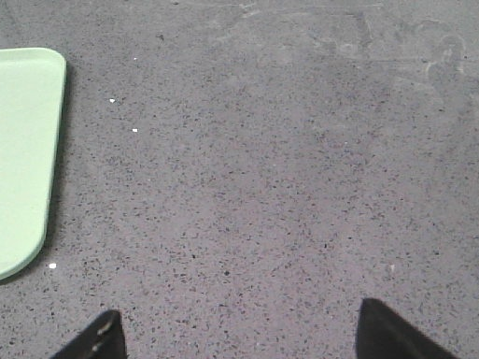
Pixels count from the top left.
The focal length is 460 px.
How far does the arm still need to advance before the fingertips are even with the green tray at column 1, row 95 (cm)? Roughly is fine. Leave out the unit. 34
Tell me the horizontal and vertical moves to align the end effector with the green tray. I need it in cm. Roughly is fine. Leave out the unit. Positive means right and up. -22, 2
